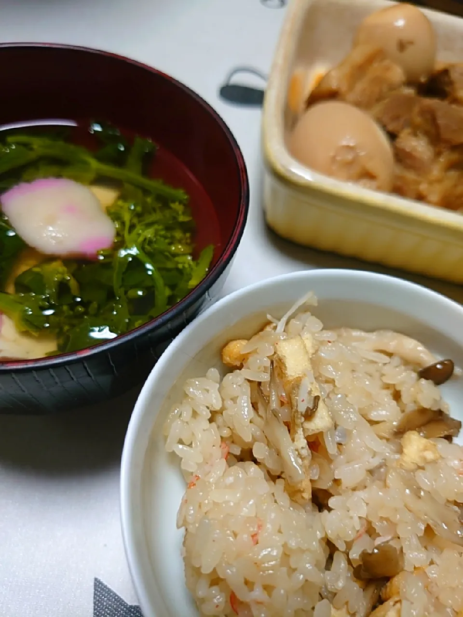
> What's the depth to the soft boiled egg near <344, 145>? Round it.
38 cm
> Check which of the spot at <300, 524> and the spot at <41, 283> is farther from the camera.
the spot at <41, 283>
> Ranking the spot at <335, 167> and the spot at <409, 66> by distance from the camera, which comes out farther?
the spot at <409, 66>
